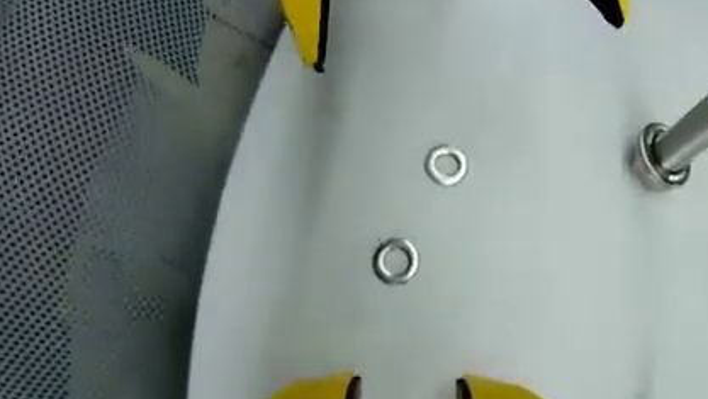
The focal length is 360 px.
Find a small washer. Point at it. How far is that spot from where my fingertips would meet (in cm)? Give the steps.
Where the fingertips would meet: at (402, 387), depth ~ 12.5 cm
Small washer: at (445, 179), depth ~ 16.1 cm
Ahead = object depth - fingertip depth = 16.1 - 12.5 = 3.6 cm
Right of the fingertips ~ 2.0 cm
Down from the fingertips ~ -8.1 cm
Distance = sqrt(ahead**2 + right**2 + down**2) = sqrt(3.6**2 + 2.0**2 + (-8.1)**2) = 9.1 cm
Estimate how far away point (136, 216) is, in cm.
16.4
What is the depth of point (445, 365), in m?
0.141
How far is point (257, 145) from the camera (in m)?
0.170
